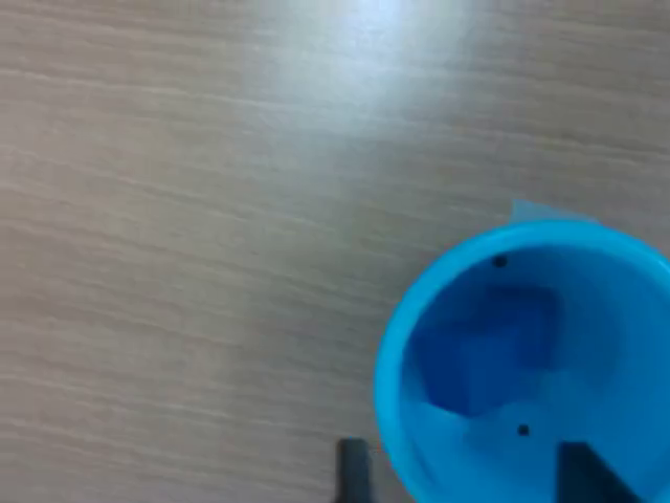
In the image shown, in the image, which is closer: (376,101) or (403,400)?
(403,400)

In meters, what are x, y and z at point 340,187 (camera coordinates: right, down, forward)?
(0.003, -0.027, 0.263)

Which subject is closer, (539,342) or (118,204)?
(539,342)

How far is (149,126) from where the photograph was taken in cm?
27.0

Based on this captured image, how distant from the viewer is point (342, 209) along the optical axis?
263 mm

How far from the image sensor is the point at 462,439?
0.25 m

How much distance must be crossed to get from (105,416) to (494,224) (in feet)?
0.61

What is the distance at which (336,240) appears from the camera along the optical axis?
0.27 meters

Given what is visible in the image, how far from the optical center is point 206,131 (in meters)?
0.27

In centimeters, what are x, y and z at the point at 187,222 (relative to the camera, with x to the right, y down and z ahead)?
(-6.2, -1.3, 27.2)

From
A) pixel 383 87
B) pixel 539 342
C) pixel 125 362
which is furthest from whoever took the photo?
pixel 125 362

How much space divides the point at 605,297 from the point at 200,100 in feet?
0.57

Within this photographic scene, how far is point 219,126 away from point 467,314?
0.13 m

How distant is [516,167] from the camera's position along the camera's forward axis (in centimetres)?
25.4

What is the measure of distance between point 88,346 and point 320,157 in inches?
5.14

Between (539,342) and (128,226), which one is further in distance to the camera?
(128,226)

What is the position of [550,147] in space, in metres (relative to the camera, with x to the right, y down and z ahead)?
(0.085, -0.042, 0.252)

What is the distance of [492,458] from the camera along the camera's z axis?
0.24 meters

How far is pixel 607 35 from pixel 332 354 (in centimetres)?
16.5

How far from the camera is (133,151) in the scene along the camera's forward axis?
0.27m

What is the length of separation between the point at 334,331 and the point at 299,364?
0.067ft

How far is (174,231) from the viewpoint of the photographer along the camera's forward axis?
0.27 metres

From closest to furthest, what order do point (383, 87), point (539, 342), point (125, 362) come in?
point (539, 342), point (383, 87), point (125, 362)
